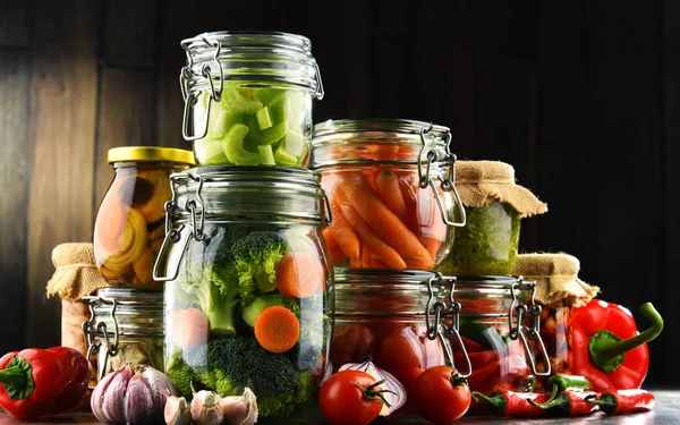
Given the jar with burlap cover at (555, 299) and the metal clamp lid at (210, 78), the farther one from the lens is the jar with burlap cover.
The camera is separated from the spot at pixel (132, 272) by 1.020m.
The depth of the jar of carrot sticks at (388, 192) is 1.002m.
Depth comparison of the spot at pixel (238, 22) and the jar with green relish at (489, 219): the farther is the spot at pixel (238, 22).
